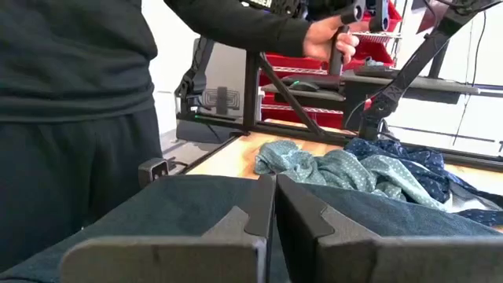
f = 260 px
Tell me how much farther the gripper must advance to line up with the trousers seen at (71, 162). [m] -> 0.217 meters
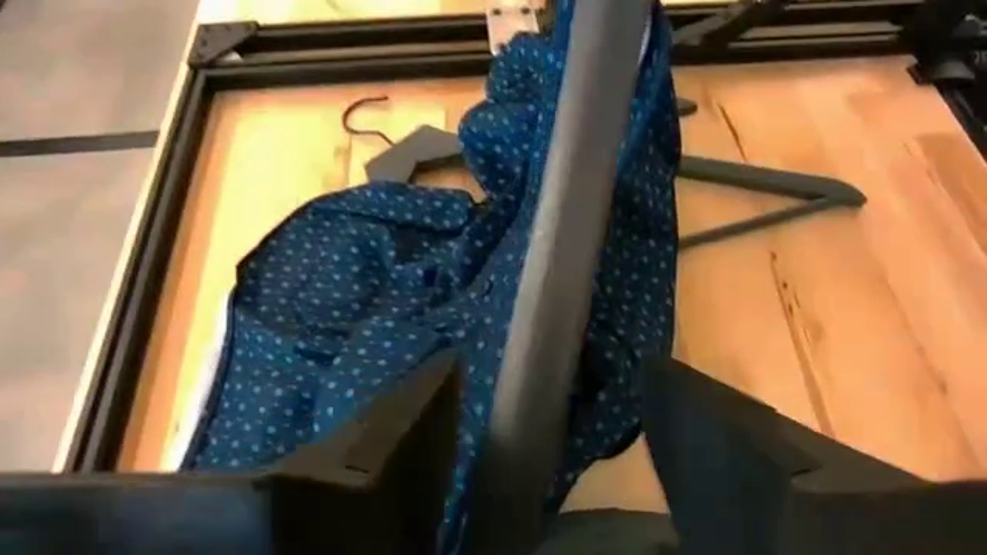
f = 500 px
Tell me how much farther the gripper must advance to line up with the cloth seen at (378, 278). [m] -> 0.255 meters
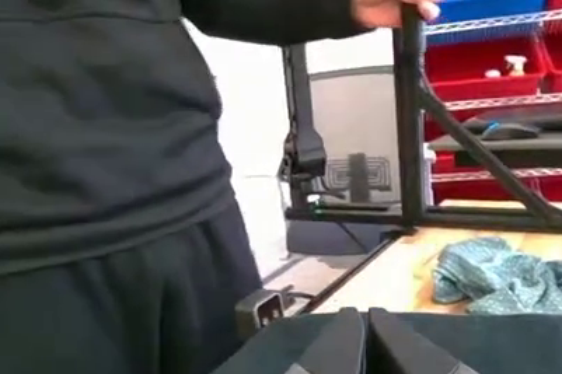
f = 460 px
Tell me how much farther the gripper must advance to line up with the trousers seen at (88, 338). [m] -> 0.222 meters
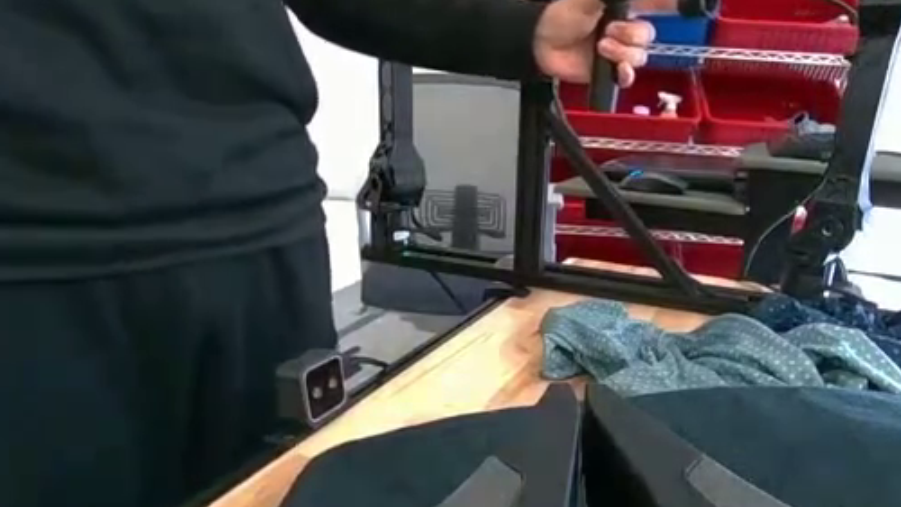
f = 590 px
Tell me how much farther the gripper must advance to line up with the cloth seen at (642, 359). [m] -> 0.351 meters
